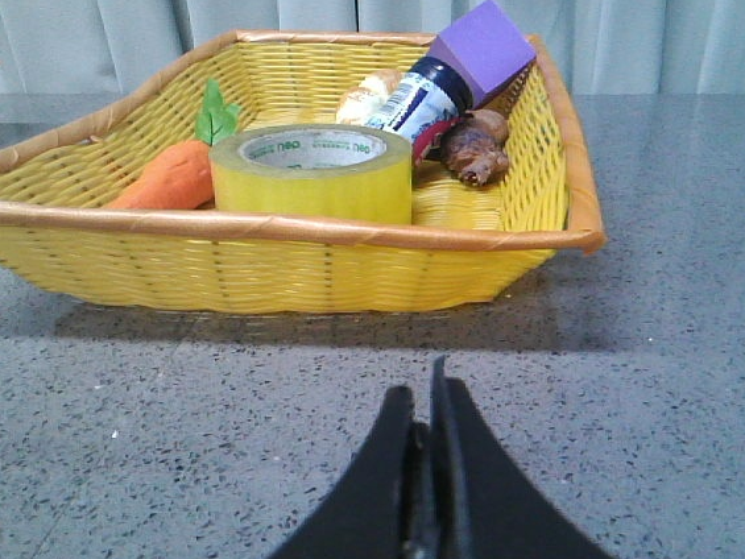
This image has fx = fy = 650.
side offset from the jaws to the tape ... Left 4.0 cm
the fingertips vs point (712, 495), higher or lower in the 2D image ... Higher
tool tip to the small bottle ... 34.1 cm
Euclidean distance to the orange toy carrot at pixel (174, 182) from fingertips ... 30.2 cm
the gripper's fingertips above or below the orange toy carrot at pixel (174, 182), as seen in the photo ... Below
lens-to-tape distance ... 32.1 cm
